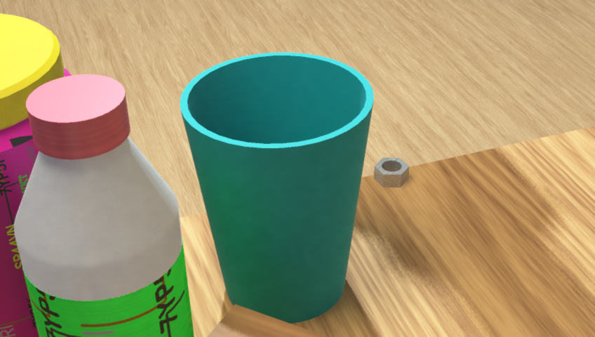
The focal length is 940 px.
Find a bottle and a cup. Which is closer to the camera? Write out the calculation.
Bottle: pixel (98, 221), depth ≈ 29.0 cm
Cup: pixel (283, 187), depth ≈ 36.1 cm
Depths: 29.0 < 36.1
Closer to the camera: bottle
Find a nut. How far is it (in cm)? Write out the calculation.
Pixel: (391, 172)
Edge pixels: (374, 172), (408, 172)
Apparent size = 408 - 374 = 34 px
Physical size ≈ 1.8 cm
Depth = focal length · physical size / apparent size = 940 · 1.8 / 34 = 49.8 cm
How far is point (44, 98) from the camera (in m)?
0.288
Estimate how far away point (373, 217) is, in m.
0.476
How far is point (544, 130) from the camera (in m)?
1.811
